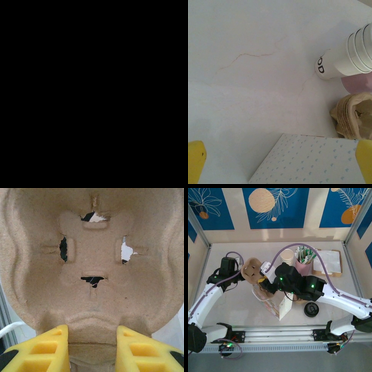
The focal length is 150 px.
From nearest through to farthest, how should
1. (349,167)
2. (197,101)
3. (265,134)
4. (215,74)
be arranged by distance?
(349,167) → (197,101) → (215,74) → (265,134)

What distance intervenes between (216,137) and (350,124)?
0.839ft

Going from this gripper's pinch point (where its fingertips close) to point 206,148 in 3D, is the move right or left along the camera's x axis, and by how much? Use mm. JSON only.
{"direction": "left", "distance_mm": 120}

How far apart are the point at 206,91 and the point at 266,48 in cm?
15.3

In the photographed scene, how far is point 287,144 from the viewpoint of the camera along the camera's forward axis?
0.841ft

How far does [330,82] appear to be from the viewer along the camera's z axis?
1.312 ft

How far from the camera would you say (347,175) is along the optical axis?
0.137 metres

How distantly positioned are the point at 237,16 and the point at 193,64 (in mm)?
138

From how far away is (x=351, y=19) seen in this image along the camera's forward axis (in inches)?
19.80

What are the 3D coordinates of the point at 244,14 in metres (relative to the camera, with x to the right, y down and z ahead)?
(-0.077, -0.168, 0.320)

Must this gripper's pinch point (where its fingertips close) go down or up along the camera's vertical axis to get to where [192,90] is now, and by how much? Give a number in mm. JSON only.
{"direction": "up", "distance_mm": 37}

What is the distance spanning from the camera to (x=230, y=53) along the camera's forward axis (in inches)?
11.44

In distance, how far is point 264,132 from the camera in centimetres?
29.3

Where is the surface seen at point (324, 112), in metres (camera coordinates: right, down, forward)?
(0.109, 0.049, 0.372)

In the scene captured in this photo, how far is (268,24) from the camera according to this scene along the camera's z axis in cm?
34.4

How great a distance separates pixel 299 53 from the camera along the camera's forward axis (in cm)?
37.0

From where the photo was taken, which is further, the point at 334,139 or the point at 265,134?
the point at 265,134

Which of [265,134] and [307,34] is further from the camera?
[307,34]

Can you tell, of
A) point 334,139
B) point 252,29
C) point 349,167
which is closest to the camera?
point 349,167

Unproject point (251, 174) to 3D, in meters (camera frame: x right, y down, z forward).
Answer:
(-0.052, 0.148, 0.266)

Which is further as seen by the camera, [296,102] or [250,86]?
[296,102]

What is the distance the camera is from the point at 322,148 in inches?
7.36

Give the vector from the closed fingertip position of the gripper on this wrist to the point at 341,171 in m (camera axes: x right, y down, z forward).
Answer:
(0.059, 0.042, 0.051)

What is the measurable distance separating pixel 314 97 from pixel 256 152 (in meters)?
0.183

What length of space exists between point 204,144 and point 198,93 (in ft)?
0.272

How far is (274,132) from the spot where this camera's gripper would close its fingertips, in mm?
214

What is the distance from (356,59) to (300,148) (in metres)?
0.188
